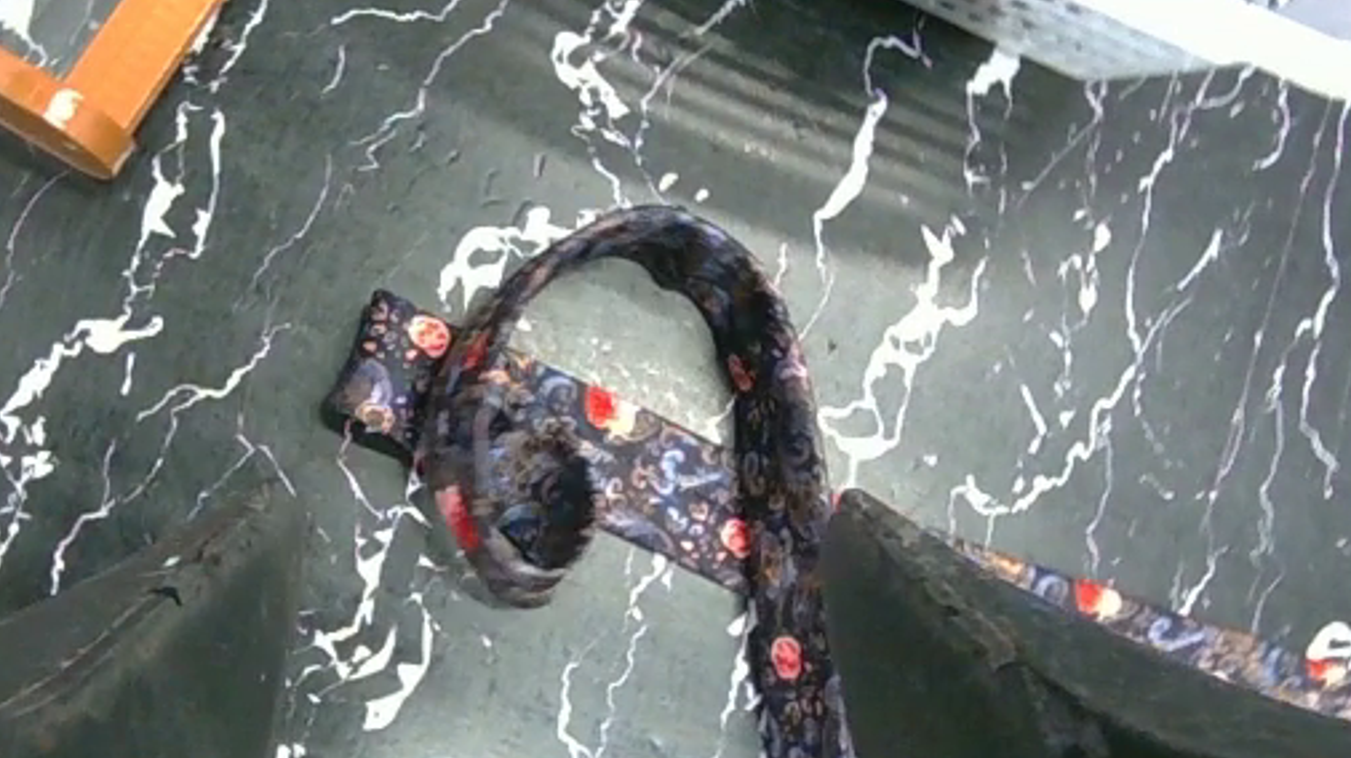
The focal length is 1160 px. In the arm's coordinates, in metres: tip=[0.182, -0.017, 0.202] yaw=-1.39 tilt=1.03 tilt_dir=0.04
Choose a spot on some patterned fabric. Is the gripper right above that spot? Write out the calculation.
Patterned fabric: at (551, 460)
Spot straight below the gripper: (418, 529)
Error right in the picture: about 0.037 m
Error up in the picture: about 0.020 m
Picture right, in the arm's axes = (cos(yaw), sin(yaw)) = (cos(-1.39), sin(-1.39)) = (0.180, -0.984)
Picture up, in the arm's axes = (-sin(yaw), cos(yaw)) = (0.984, 0.180)
Move = error right * picture right + error up * picture up = 0.037 * (0.180, -0.984) + 0.020 * (0.984, 0.180) = (0.026, -0.033) m
Goal = tip + move = (0.182, -0.017) + (0.026, -0.033) = (0.208, -0.050) m
Distance to move = sqrt(0.026^2 + (-0.033)^2) = 0.042 m
Lined up (within 0.02 m)? 0.042 >= 0.02, so no
